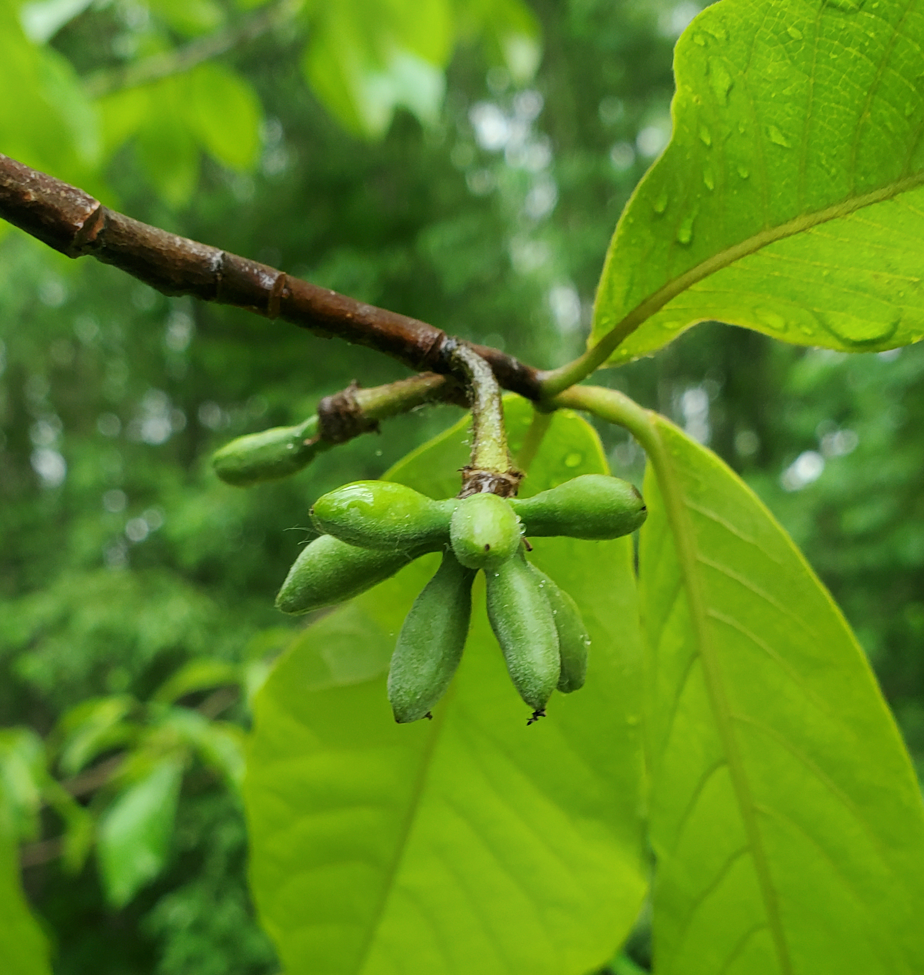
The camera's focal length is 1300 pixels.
Operator: How far is the pawpaw fruit cluster at x=466, y=550 to the fuzzy stem at x=484, y=425? A rough figure will do.
Robot: About 3 cm.
Operator: Can u tell how long the fuzzy stem at x=484, y=425 is
A rough figure will do.
Robot: About 2 cm.
Operator: length the pawpaw fruit cluster at x=466, y=550 please
A rough figure will do.
Robot: About 5 cm.
Operator: i need the depth for the fuzzy stem at x=484, y=425
A rough figure will do.
Robot: About 20 cm.
